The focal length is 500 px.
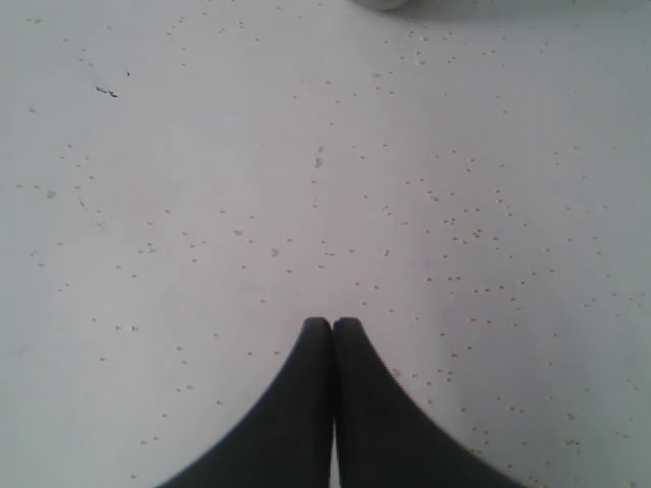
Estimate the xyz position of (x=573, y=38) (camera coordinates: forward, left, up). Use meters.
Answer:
(0.330, -0.163, 0.120)

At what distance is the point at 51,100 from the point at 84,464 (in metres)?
0.199

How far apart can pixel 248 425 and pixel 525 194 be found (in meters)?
0.264

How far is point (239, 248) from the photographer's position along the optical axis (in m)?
0.278

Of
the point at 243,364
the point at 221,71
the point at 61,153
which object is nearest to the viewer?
the point at 243,364

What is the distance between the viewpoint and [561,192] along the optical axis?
0.985ft

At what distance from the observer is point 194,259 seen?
27.4 cm

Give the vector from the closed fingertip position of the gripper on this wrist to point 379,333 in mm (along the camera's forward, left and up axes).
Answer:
(152, -28, -29)

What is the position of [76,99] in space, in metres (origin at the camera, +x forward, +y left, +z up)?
(0.294, 0.144, 0.071)

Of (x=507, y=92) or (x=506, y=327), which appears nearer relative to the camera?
(x=506, y=327)

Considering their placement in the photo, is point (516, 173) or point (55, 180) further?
point (516, 173)

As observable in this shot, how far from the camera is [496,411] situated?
0.265 metres

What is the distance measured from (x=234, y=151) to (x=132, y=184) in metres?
0.060

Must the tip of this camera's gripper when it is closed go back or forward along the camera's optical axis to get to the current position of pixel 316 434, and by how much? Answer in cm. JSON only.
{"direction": "back", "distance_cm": 4.8}

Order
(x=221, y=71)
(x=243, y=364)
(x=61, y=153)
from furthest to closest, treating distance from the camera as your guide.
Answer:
(x=221, y=71) → (x=61, y=153) → (x=243, y=364)

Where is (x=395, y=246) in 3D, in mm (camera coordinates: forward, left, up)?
(285, -40, -14)

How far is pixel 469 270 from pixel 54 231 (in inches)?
9.03

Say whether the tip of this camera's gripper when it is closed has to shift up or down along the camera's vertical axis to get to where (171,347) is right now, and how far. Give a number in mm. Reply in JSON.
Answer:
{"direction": "down", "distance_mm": 34}

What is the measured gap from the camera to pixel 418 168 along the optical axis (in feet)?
0.978

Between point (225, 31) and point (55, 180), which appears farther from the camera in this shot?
point (225, 31)

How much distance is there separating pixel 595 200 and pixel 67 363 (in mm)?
306

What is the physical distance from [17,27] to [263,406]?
320 millimetres

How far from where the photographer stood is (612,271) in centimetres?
28.9

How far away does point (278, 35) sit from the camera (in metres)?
0.315

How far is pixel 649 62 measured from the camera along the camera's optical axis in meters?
0.329

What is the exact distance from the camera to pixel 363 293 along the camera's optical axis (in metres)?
0.276

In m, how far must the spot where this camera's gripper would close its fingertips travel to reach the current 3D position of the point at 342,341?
0.020
